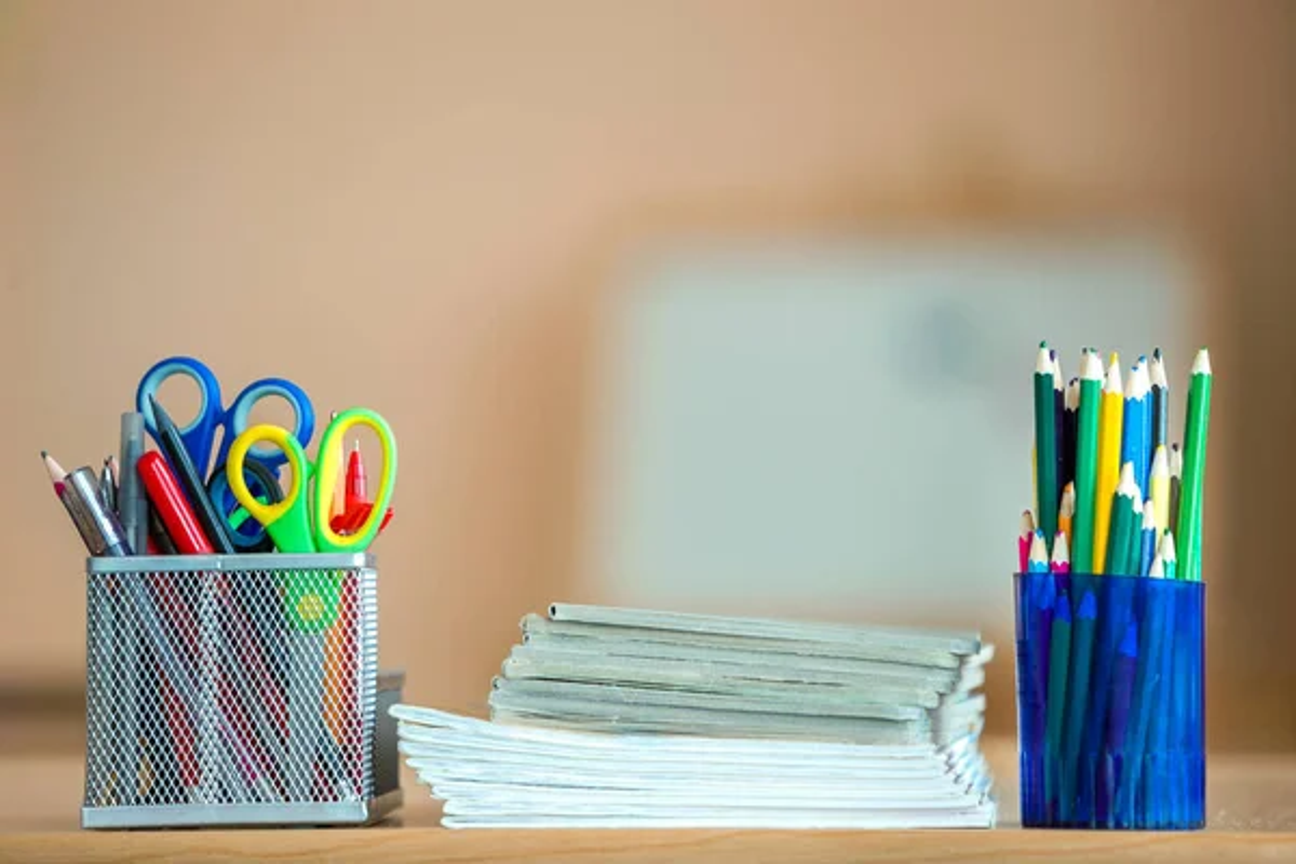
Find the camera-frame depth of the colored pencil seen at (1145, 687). Looks like 95.2 centimetres.
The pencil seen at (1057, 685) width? About 0.6 centimetres.
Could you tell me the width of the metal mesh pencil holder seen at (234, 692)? Maybe 10.8 centimetres.
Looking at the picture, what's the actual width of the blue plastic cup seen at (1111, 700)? I'd say 6.7 centimetres.
